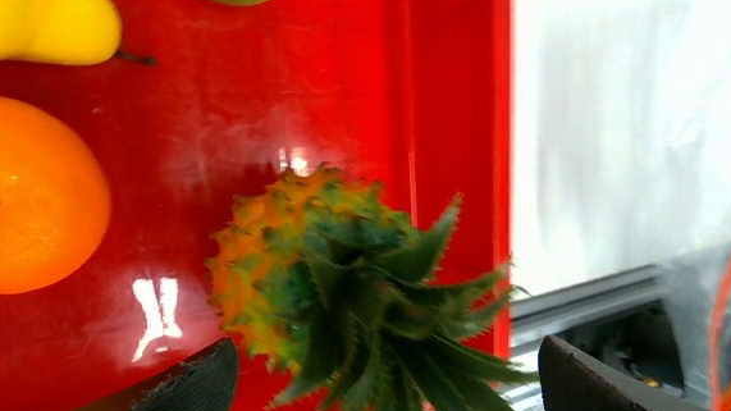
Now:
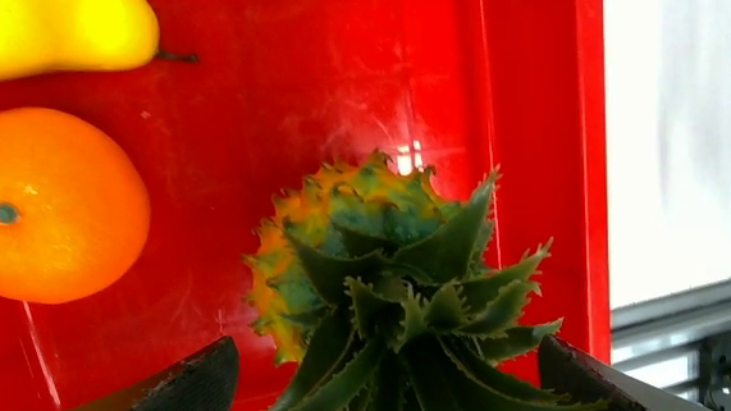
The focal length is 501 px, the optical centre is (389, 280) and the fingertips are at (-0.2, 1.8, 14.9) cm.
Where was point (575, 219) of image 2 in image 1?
[485, 229]
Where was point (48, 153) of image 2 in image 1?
[27, 145]
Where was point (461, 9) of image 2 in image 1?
[391, 43]
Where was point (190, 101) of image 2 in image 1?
[143, 102]
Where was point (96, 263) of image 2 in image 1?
[66, 253]
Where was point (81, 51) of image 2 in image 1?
[49, 45]
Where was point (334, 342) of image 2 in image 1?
[326, 337]
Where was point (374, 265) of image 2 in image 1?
[353, 269]
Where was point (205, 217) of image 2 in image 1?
[154, 212]
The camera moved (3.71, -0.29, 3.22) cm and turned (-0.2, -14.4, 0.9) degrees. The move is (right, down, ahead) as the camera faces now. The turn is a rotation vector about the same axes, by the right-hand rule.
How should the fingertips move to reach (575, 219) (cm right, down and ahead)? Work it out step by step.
Match in image 1: (485, 229)
Lens distortion: small
Corrected for the turn = (485, 229) rotated by (0.2, 14.4, -0.9) degrees = (624, 220)
Shift in x = 624 - 575 = 49 px
Pixels from centre = 624 - 389 = 235 px
Depth = (focal length × move right - pixels from centre × move ahead) / shift = (501 × 3.71 - 235 × 3.22) / 49 = (1858.71 - 756.7) / 49 = 1102.01 / 49 = 22.5 cm
Right of the camera = (x - centre x) × depth / focal length = (575 - 389) × 22.5 / 501 = 8.4 cm
Down from the camera = (y - centre y) × depth / focal length = (219 - 280) × 22.5 / 501 = -2.7 cm
Offset = (right, down, depth) - fingertips = (8.4, -2.7, 22.5) - (-0.2, 1.8, 14.9) = (8.6, -4.5, 7.6) cm
Between the fingers? no
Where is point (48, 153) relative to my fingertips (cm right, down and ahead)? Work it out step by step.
Match in image 1: (27, 145)
Lens distortion: small
Corrected for the turn = (27, 145) rotated by (0.2, 14.4, -0.9) degrees = (190, 165)
Shift in x = 190 - 48 = 142 px
Pixels from centre = 190 - 389 = -199 px
Depth = (focal length × move right - pixels from centre × move ahead) / shift = (501 × 3.71 - (-199) × 3.22) / 142 = (1858.71 - (-640.78)) / 142 = 2499.49 / 142 = 17.6 cm
Right of the camera = (x - centre x) × depth / focal length = (48 - 389) × 17.6 / 501 = -12.0 cm
Down from the camera = (y - centre y) × depth / focal length = (153 - 280) × 17.6 / 501 = -4.5 cm
Offset = (right, down, depth) - fingertips = (-12.0, -4.5, 17.6) - (-0.2, 1.8, 14.9) = (-11.8, -6.3, 2.7) cm
Between the fingers? no
